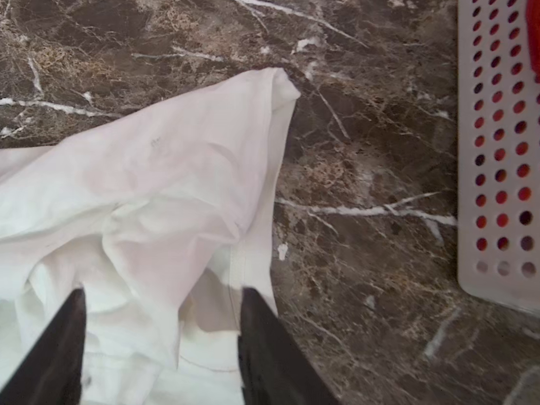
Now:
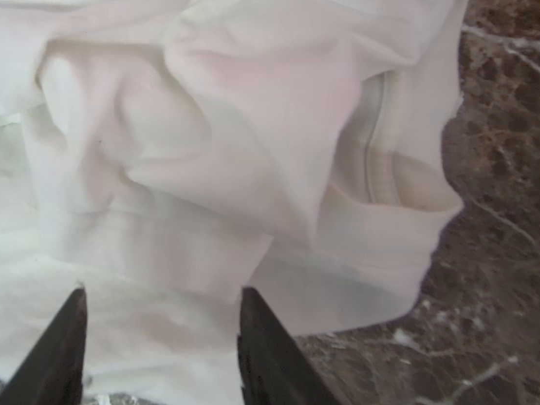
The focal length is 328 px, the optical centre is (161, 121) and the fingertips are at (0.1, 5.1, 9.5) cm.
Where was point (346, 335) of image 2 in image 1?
out of view
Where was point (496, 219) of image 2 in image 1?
[316, 328]
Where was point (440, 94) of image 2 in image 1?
[263, 249]
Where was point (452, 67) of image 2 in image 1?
[269, 231]
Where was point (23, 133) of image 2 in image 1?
[16, 309]
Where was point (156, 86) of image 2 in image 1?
[97, 267]
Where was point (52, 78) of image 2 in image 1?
[36, 276]
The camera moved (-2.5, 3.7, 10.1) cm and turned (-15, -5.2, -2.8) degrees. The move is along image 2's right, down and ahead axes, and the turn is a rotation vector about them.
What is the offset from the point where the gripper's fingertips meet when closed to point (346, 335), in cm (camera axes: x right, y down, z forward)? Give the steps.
Match in image 1: out of view, so can't triangulate
Depth by eye ≈ 14.7 cm
Right of the camera ≈ 8.3 cm
Down from the camera ≈ 8.9 cm
From the fingertips = (right, down, depth) − fingertips = (8.3, 8.9, 14.7) − (0.1, 5.1, 9.5) = (8.2, 3.8, 5.2) cm
Would closing now pinch that exact spot? no
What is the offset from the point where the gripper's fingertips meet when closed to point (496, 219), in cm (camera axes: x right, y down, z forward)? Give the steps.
Match in image 1: (316, 328)
Lens distortion: small
With the camera's turn undone = (316, 328) rotated by (15, 5.2, 2.8) degrees = (325, 236)
Disparity in x = 325 − 496 = -171 px
Pixels from centre = 325 − 161 = 164 px
Depth = (focal length × move right − pixels from centre × move ahead) / disparity = (328 × (-2.5) − 164 × 10.1) / (-171) = (-820 − 1656.4) / (-171) = -2476.4 / (-171) = 14.5 cm
Right of the camera ≈ 14.9 cm
Down from the camera ≈ 4.0 cm
From the fingertips = (right, down, depth) − fingertips = (14.9, 4.0, 14.5) − (0.1, 5.1, 9.5) = (14.8, -1.1, 5.0) cm
Would closing now pinch that exact spot? no
